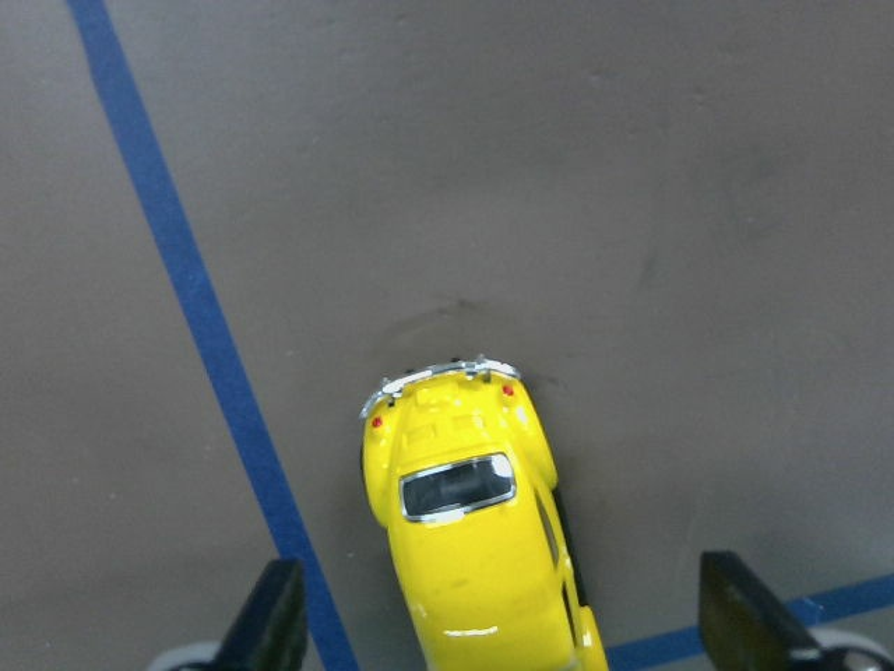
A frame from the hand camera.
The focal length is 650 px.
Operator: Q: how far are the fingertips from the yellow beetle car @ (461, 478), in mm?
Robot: 33 millimetres.
